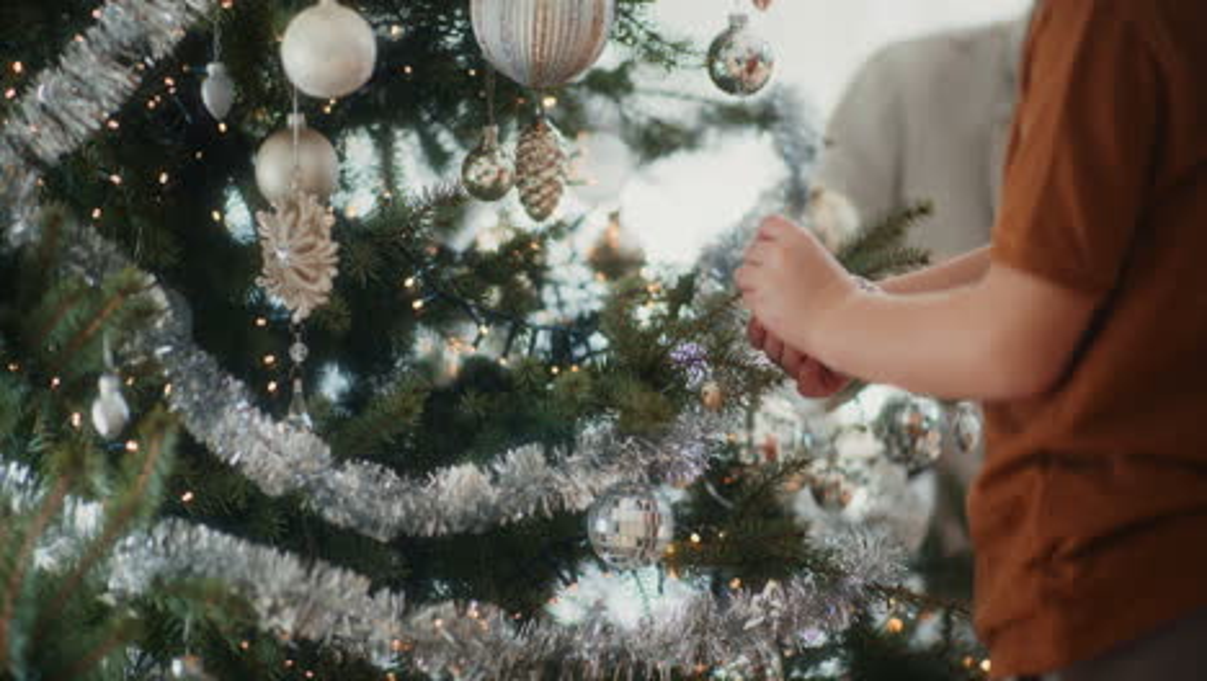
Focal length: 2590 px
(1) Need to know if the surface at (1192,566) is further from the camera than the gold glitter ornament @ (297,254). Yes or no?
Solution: No.
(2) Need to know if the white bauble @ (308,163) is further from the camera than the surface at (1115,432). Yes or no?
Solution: Yes.
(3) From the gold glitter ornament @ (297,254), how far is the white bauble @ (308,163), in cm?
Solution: About 10.5 cm.
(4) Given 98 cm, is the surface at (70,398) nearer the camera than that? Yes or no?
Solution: No.
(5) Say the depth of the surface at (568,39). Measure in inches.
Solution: About 88.1 in.
